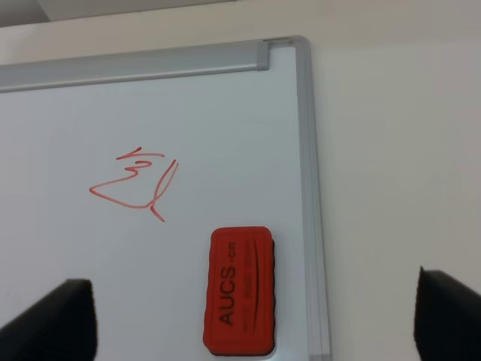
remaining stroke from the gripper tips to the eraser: 23 centimeters
